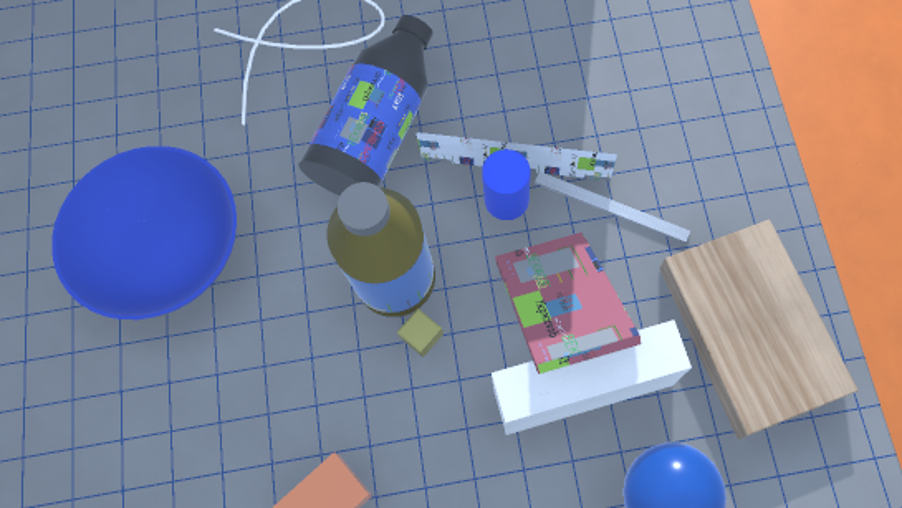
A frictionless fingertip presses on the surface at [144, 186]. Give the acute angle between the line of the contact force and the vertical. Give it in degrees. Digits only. 48
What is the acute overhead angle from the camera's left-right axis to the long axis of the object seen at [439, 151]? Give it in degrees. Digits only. 8
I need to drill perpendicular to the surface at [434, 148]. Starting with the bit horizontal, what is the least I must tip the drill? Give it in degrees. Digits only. 0
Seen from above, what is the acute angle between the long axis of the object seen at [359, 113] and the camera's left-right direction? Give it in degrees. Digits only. 67
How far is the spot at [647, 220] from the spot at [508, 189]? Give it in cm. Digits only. 12.0
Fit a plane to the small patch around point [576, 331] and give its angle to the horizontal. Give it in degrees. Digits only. 39
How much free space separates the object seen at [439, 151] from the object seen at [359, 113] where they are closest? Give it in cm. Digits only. 1.3
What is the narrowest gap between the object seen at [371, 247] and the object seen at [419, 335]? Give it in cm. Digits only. 0.5
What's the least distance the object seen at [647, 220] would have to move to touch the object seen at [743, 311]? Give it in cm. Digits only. 1.1
